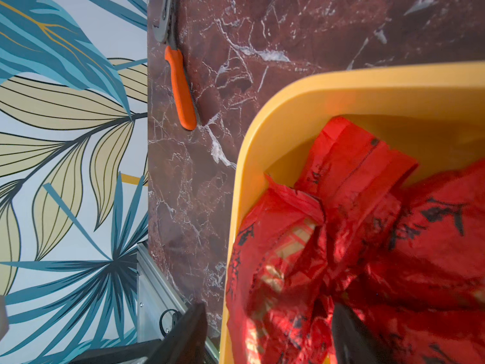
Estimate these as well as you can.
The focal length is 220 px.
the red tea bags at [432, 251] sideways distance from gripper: Right by 6.8 cm.
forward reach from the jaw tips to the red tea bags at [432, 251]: 0.8 cm.
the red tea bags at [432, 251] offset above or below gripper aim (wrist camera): Up by 2.7 cm.
